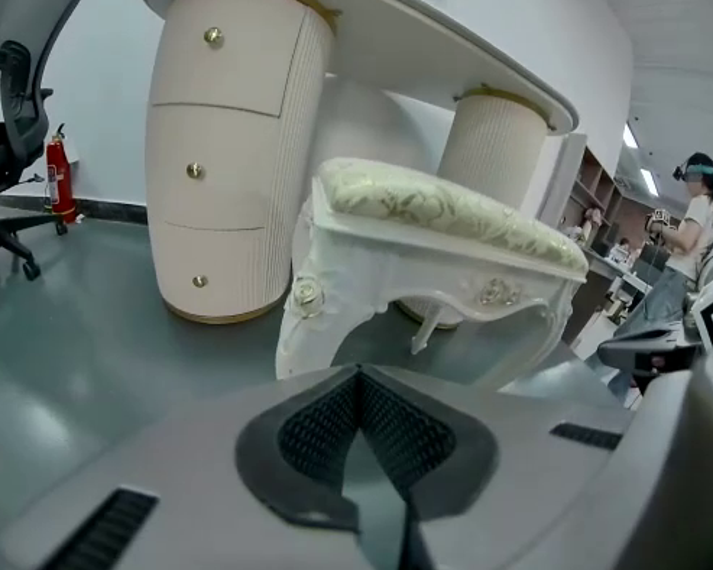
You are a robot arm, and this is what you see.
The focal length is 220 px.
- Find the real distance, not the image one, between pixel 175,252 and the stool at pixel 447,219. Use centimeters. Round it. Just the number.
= 49
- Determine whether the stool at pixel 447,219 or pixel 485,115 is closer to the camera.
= stool at pixel 447,219
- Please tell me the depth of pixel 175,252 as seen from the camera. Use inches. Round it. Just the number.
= 14
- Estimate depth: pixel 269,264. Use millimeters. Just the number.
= 502
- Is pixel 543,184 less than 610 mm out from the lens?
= No.
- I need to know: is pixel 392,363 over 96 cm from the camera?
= No.
